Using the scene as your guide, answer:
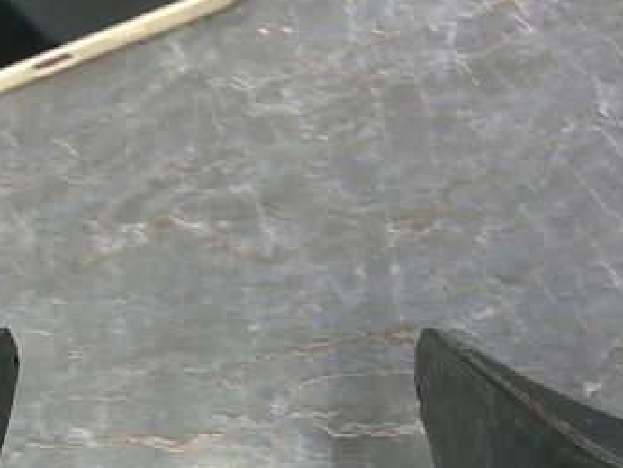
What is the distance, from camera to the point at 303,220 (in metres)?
0.270

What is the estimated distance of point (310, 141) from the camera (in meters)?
0.282

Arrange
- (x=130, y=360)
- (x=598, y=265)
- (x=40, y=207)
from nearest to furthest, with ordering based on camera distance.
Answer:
(x=598, y=265) < (x=130, y=360) < (x=40, y=207)

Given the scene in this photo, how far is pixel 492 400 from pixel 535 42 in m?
0.199

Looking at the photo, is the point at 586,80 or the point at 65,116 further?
the point at 65,116

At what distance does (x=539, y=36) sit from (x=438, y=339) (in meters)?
0.175

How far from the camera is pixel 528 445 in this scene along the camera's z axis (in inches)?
3.90

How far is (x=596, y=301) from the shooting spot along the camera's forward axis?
0.236 m

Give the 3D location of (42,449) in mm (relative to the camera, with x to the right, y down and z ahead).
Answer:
(-104, 83, 260)

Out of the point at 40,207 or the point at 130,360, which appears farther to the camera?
the point at 40,207

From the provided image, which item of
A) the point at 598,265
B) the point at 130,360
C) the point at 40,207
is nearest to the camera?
the point at 598,265

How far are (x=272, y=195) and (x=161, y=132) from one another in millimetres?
62

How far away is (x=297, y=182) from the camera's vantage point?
0.277 meters

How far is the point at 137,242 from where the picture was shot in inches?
11.17

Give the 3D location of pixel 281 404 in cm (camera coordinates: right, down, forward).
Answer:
(-1.1, 6.0, 24.6)

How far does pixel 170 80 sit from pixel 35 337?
126 millimetres

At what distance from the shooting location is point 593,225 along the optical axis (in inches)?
9.67

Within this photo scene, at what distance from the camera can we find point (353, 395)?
0.242 meters

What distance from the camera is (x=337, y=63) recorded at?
0.292 metres

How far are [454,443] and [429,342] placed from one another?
0.023 metres

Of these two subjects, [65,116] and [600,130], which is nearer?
[600,130]

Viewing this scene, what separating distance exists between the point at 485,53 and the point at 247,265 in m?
0.121

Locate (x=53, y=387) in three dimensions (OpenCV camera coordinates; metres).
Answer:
(-0.103, 0.061, 0.268)
